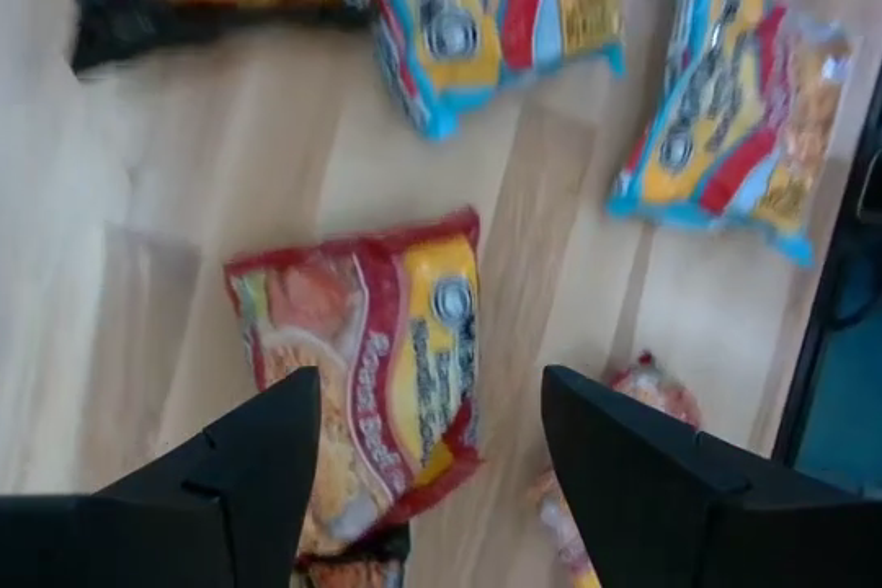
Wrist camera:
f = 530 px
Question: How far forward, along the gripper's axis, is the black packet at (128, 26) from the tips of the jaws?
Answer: 11.5 cm

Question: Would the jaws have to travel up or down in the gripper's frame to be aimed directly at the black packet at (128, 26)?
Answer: Up

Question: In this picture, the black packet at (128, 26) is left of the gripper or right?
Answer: Left

